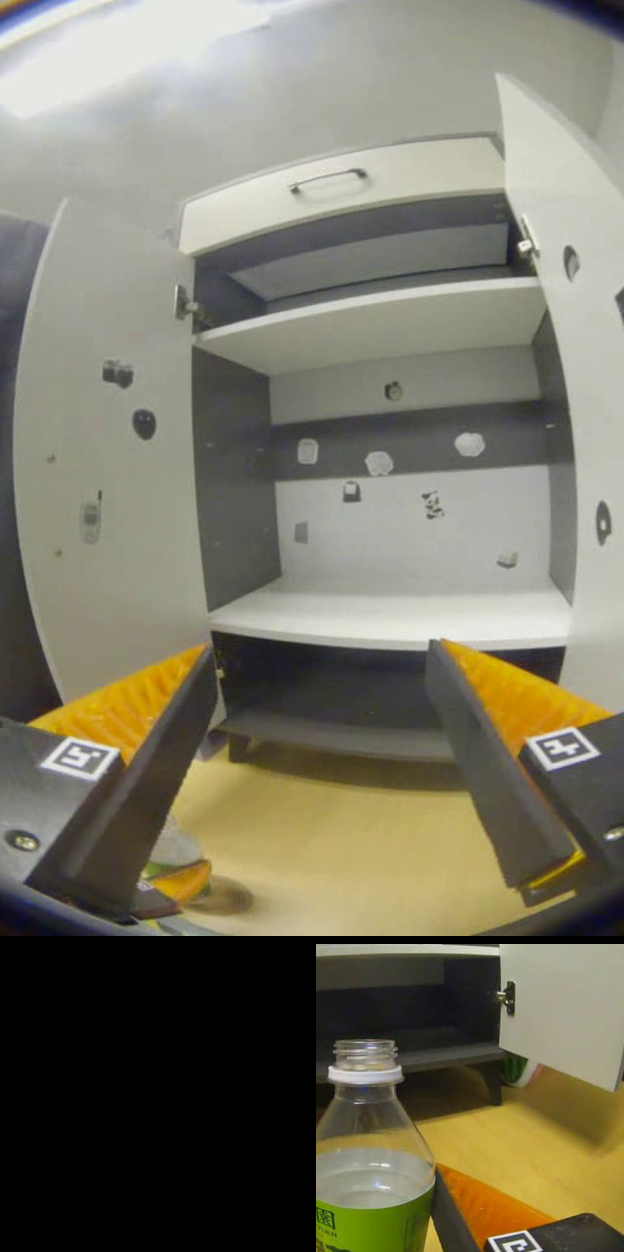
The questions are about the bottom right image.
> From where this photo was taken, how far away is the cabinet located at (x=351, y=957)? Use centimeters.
About 35.1 centimeters
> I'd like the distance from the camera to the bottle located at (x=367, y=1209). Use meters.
About 0.103 meters
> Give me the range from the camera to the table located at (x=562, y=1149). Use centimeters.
About 47.2 centimeters
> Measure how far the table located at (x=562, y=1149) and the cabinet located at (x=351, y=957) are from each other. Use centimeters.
About 47.6 centimeters
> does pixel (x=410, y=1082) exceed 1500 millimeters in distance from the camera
No
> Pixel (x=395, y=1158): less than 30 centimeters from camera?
Yes
